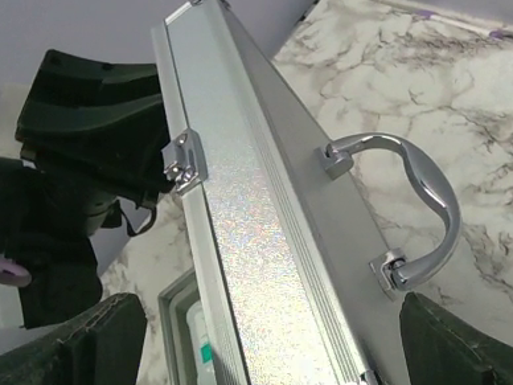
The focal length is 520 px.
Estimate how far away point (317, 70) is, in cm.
64.5
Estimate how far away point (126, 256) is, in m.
0.74
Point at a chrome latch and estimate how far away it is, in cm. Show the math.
Position in the image: (184, 160)
Endpoints: (165, 175), (201, 150)
Span in pixels = sqrt((201 - 165)^2 + (175 - 150)^2) = 44 px
Physical span ≈ 1.7 cm
Depth = focal length * physical span / span in pixels = 520 * 1.7 / 44 = 20.1 cm
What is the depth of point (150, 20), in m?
0.67
